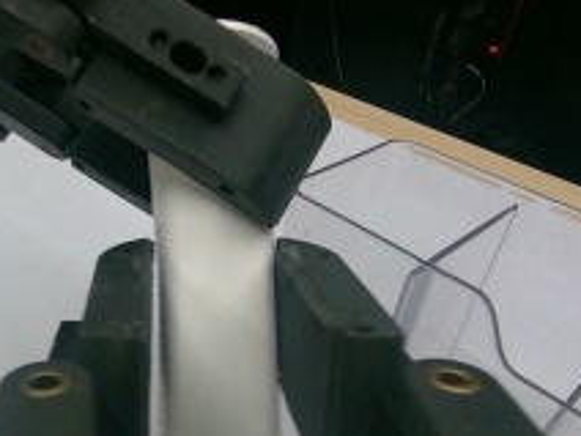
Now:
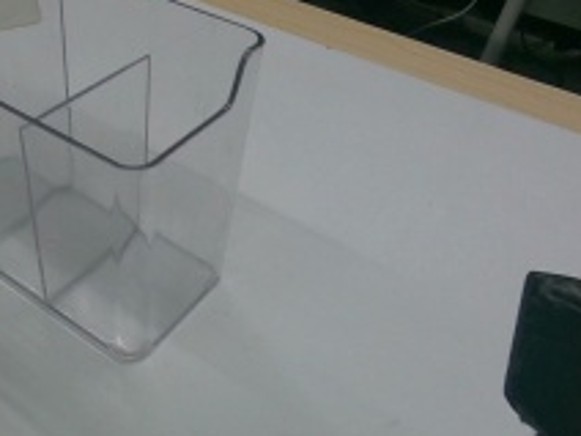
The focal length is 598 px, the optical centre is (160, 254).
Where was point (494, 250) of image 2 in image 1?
out of view
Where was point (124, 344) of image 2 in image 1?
out of view
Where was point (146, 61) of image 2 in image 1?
out of view
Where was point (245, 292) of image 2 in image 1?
out of view
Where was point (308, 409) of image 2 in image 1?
out of view
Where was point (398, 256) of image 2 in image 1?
out of view
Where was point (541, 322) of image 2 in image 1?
on the gripper
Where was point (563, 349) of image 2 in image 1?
on the gripper
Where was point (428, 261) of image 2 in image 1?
out of view
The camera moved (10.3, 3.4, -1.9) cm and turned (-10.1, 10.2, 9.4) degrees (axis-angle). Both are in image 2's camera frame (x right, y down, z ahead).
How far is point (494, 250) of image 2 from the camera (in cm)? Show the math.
In image 1: out of view, so can't triangulate
Depth by eye: about 25.8 cm
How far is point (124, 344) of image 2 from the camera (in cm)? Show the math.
In image 1: out of view, so can't triangulate
Depth by eye: about 20.7 cm
